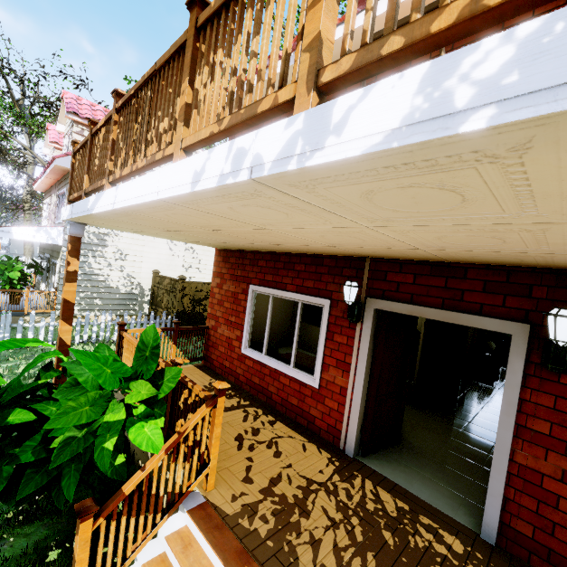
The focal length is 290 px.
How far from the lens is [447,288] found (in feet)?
11.1

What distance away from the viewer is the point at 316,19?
43.0 inches

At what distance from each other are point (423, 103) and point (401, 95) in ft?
0.24

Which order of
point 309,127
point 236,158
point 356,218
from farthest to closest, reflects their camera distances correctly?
1. point 356,218
2. point 236,158
3. point 309,127

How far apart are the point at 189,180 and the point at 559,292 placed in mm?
3361

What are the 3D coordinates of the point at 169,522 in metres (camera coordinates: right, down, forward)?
(-1.14, 2.39, 2.90)

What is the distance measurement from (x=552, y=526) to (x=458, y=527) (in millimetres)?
820

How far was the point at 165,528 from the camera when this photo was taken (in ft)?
9.26

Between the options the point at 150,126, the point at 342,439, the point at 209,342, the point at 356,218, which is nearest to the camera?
the point at 356,218

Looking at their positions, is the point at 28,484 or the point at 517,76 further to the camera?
the point at 28,484

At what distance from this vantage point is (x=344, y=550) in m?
2.64

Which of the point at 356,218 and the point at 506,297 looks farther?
the point at 506,297

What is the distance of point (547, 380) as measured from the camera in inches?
108

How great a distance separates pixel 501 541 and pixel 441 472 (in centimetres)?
108

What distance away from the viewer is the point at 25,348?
8.56 m

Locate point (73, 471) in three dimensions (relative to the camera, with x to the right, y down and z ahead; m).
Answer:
(-1.96, 1.75, 2.70)

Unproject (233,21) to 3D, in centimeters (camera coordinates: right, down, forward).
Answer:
(-27, -144, 159)

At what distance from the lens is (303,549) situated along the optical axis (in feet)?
8.51

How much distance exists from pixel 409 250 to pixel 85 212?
369 centimetres

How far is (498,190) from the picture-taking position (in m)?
1.00

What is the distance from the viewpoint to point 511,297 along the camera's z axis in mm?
2960

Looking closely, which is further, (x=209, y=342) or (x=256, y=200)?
(x=209, y=342)

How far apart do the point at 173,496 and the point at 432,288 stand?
404 cm
